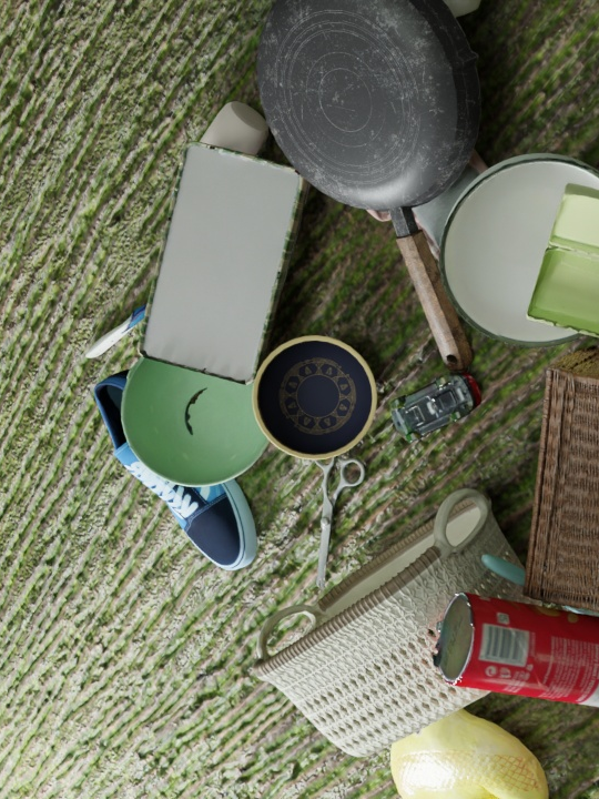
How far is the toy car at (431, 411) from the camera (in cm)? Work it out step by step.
Opposite edges: (394, 426), (478, 385)
Real span parallel to the image plane ≈ 8.4 cm
Apparent span = √((478 − 394)² + (426 − 385)²) = 93 px
Focal length ≈ 1020 px
Distance from the camera = focal length × real span ÷ apparent span = 1020 × 8.4 ÷ 93 = 92.1 cm
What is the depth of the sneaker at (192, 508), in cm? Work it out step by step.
Opposite edges: (96, 383), (254, 557)
Real span parallel to the image plane ≈ 24.1 cm
Apparent span = √((254 − 96)² + (557 − 383)²) = 235 px
Distance from the camera = focal length × real span ÷ apparent span = 1020 × 24.1 ÷ 235 = 104.6 cm
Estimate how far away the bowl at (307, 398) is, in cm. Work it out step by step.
Opposite edges: (252, 398), (377, 398)
Real span parallel to the image plane ≈ 11.7 cm
Apparent span = 377 − 252 = 125 px
Distance from the camera = focal length × real span ÷ apparent span = 1020 × 11.7 ÷ 125 = 95.5 cm
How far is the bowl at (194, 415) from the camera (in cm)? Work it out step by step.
Opposite edges: (126, 441), (268, 441)
Real span parallel to the image plane ≈ 14.0 cm
Apparent span = 268 − 126 = 142 px
Distance from the camera = focal length × real span ÷ apparent span = 1020 × 14.0 ÷ 142 = 100.6 cm
